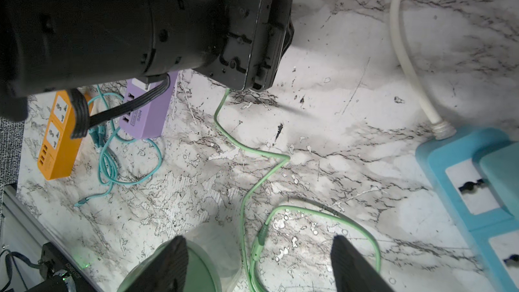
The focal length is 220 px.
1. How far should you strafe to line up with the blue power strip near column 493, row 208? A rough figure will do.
Right 16 cm.
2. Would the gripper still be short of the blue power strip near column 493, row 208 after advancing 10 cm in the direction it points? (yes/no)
No.
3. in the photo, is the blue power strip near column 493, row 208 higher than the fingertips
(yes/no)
Yes.
